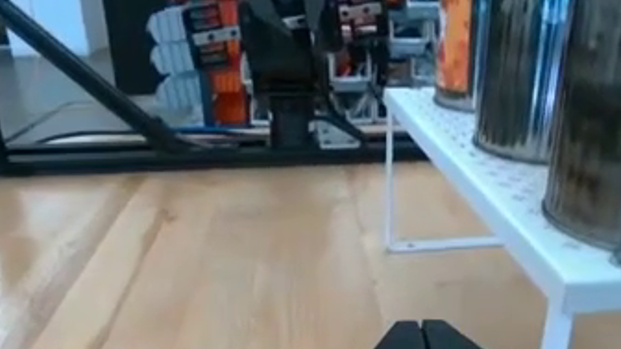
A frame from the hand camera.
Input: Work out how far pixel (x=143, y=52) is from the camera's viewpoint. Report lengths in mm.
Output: around 4033 millimetres
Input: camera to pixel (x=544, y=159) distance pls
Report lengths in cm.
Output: around 28.8 centimetres
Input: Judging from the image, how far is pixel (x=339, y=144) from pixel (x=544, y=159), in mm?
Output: around 465 millimetres
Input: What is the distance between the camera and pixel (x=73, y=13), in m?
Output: around 4.804 metres
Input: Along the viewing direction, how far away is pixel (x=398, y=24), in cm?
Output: around 226.7 centimetres
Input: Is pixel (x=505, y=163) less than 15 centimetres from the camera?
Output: no
